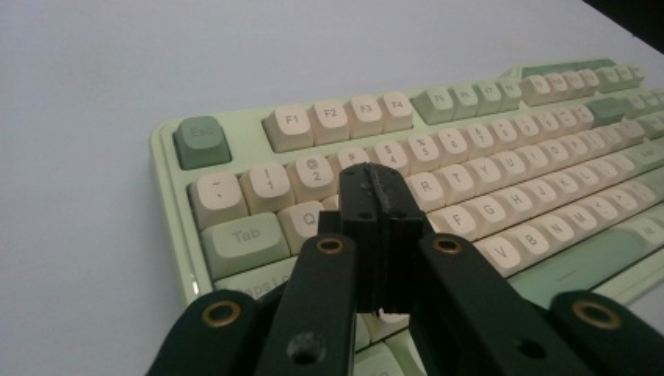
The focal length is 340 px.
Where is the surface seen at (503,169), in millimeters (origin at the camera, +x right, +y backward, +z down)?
(86, -170, -9)

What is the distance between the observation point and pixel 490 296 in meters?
0.057

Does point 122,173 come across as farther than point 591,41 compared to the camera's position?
No

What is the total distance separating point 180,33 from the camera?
23.0 centimetres

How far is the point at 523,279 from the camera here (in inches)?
5.34

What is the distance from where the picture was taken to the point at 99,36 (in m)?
0.210

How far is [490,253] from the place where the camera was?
5.38 inches

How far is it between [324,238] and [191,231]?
6.4 centimetres

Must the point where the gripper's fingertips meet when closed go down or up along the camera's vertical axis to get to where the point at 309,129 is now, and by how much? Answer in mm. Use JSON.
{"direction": "up", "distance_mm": 27}

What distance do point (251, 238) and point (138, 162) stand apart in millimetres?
87

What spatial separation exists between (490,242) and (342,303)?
106mm

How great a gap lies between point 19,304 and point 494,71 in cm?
34.1

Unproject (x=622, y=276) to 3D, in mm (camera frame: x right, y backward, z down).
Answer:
(132, -153, 40)

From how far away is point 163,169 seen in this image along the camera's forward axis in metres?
0.130

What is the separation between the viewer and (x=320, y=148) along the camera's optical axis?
15.2 centimetres

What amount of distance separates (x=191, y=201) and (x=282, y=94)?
11.3cm

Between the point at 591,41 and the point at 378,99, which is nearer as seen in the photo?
the point at 378,99

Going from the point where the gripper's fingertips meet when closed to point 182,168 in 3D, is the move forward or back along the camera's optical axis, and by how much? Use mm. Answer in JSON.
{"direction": "forward", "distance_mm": 20}

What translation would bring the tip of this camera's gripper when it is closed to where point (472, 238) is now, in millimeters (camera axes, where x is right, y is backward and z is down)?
(49, -31, 19)

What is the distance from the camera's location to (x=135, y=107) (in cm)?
18.3

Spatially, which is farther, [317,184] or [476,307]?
[317,184]

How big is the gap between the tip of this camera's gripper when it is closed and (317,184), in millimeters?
27

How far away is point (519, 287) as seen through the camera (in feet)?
0.436

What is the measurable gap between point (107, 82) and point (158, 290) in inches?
5.08

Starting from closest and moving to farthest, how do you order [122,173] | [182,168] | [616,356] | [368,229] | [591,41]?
[616,356]
[368,229]
[182,168]
[122,173]
[591,41]

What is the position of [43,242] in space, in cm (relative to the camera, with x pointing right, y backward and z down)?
(-11.3, -13.1, 2.1)

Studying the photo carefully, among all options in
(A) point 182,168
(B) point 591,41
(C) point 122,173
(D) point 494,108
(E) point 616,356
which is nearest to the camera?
(E) point 616,356
